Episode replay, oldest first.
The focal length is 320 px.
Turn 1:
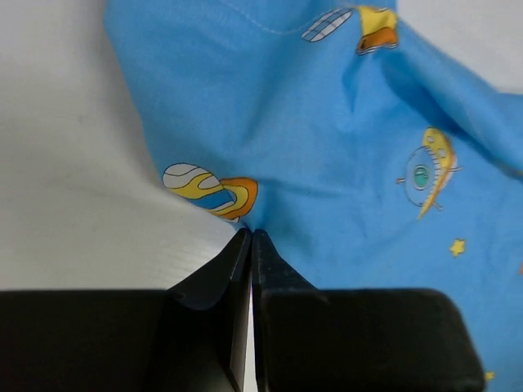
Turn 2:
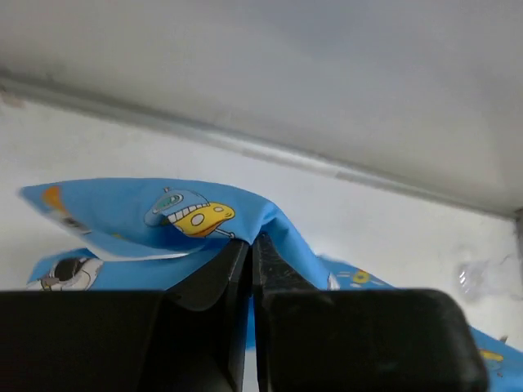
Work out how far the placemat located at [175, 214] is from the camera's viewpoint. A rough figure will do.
It's about 148 millimeters away.

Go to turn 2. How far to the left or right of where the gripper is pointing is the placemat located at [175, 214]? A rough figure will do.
For the placemat located at [175, 214]: 35 millimeters to the left.

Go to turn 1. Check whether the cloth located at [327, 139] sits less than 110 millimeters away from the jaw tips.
Yes.

